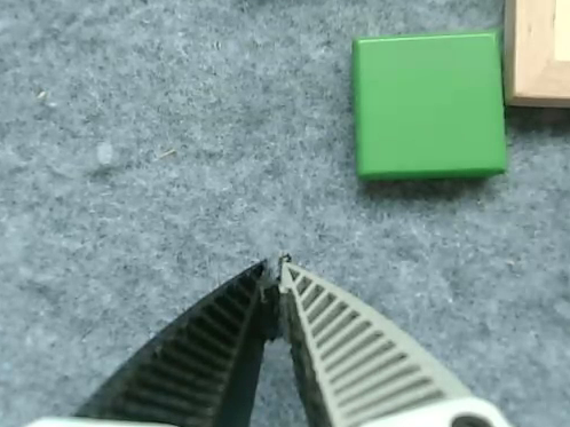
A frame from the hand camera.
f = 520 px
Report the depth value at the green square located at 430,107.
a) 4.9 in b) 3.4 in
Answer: a
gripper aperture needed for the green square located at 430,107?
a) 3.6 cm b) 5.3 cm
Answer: a
